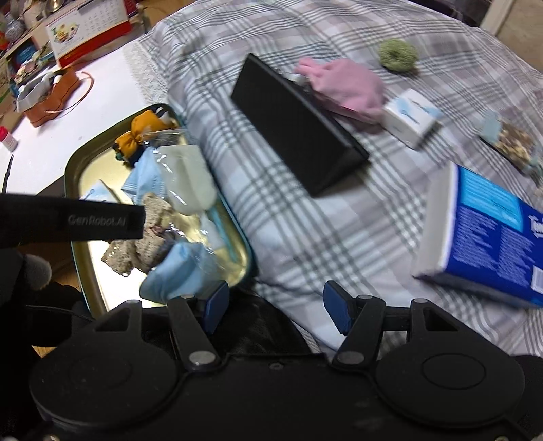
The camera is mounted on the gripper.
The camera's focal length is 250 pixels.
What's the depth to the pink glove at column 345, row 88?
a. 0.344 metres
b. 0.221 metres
b
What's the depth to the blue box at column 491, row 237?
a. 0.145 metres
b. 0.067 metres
a
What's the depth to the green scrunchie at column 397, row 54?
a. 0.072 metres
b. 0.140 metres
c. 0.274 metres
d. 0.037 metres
c
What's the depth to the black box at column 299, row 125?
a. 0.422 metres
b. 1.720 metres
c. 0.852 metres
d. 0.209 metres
d
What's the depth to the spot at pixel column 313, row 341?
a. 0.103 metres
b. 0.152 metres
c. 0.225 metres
c
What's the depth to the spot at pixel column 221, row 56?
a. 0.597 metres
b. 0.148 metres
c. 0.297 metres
c
